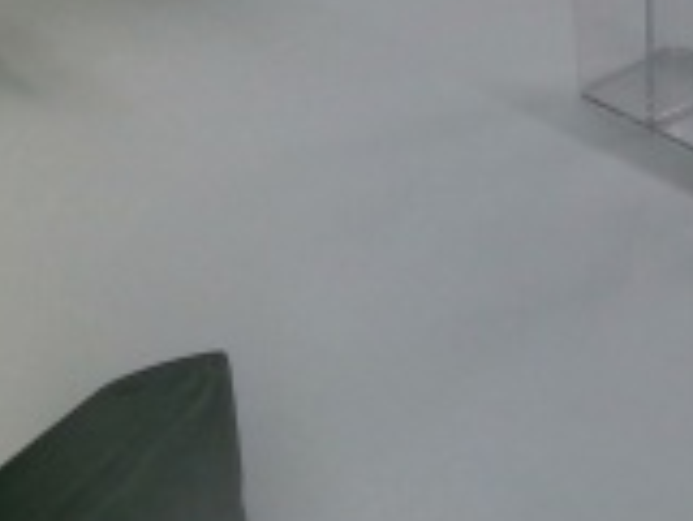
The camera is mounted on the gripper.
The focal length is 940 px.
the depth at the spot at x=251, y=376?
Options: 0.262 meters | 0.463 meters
0.262 meters
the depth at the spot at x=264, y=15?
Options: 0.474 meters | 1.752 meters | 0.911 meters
0.474 meters
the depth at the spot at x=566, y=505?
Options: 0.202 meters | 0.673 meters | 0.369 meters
0.202 meters
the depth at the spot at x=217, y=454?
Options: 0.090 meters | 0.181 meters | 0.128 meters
0.090 meters
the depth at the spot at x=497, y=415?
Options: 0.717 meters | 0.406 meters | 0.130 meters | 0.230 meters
0.230 meters
